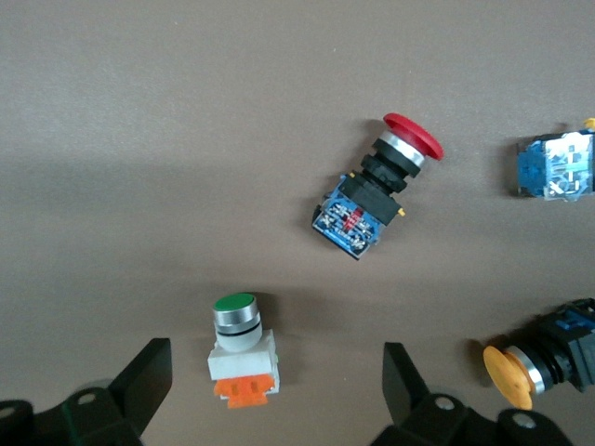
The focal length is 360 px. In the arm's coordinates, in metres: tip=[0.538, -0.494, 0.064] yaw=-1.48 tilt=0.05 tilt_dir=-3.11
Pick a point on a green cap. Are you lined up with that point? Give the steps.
Green cap: at (234, 302)
Going straight down, the gripper lands at: (284, 308)
Error right in the picture ≈ -0.029 m
Error up in the picture ≈ 0.010 m
Picture right, in the arm's axes = (cos(yaw), sin(yaw)) = (cos(-1.48), sin(-1.48)) = (0.091, -0.996)
Picture up, in the arm's axes = (-sin(yaw), cos(yaw)) = (0.996, 0.091)
Move = error right × picture right + error up × picture up = -0.029 × (0.091, -0.996) + 0.010 × (0.996, 0.091) = (0.007, 0.030) m
Goal = tip + move = (0.538, -0.494) + (0.007, 0.030) = (0.545, -0.464) m
Distance to move = √(0.007² + 0.030²) = 0.031 m
Lined up (within 0.02 m)? 0.031 ≥ 0.02, so no
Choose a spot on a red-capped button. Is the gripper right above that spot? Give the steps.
Red-capped button: at (376, 186)
Going straight down, the gripper lands at: (284, 308)
Error right in the picture ≈ 0.052 m
Error up in the picture ≈ 0.079 m
Picture right, in the arm's axes = (cos(yaw), sin(yaw)) = (cos(-1.48), sin(-1.48)) = (0.091, -0.996)
Picture up, in the arm's axes = (-sin(yaw), cos(yaw)) = (0.996, 0.091)
Move = error right × picture right + error up × picture up = 0.052 × (0.091, -0.996) + 0.079 × (0.996, 0.091) = (0.083, -0.045) m
Goal = tip + move = (0.538, -0.494) + (0.083, -0.045) = (0.621, -0.539) m
Distance to move = √(0.083² + (-0.045)²) = 0.094 m
Lined up (within 0.02 m)? 0.094 ≥ 0.02, so no
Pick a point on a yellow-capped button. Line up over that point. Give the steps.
Yellow-capped button: at (548, 358)
Going straight down, the gripper lands at: (284, 308)
Error right in the picture ≈ 0.153 m
Error up in the picture ≈ -0.022 m
Picture right, in the arm's axes = (cos(yaw), sin(yaw)) = (cos(-1.48), sin(-1.48)) = (0.091, -0.996)
Picture up, in the arm's axes = (-sin(yaw), cos(yaw)) = (0.996, 0.091)
Move = error right × picture right + error up × picture up = 0.153 × (0.091, -0.996) + (-0.022) × (0.996, 0.091) = (-0.008, -0.154) m
Goal = tip + move = (0.538, -0.494) + (-0.008, -0.154) = (0.530, -0.648) m
Distance to move = √((-0.008)² + (-0.154)²) = 0.154 m
Lined up before the move (within 0.02 m)? 0.154 ≥ 0.02, so no
